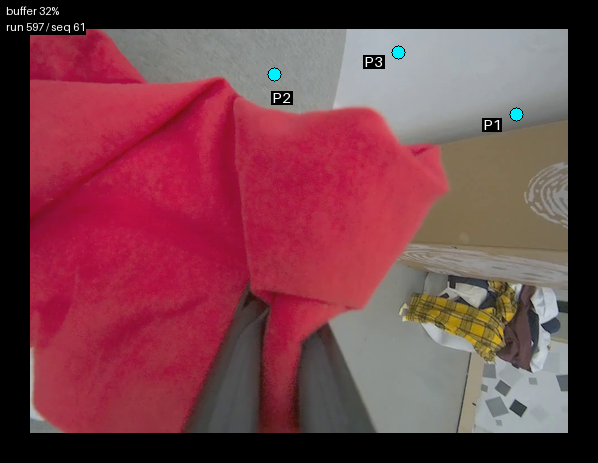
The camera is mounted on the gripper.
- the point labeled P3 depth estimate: 18.9 inches
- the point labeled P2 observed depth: 9.3 inches
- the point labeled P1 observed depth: 20.9 inches
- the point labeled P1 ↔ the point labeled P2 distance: 20.3 inches
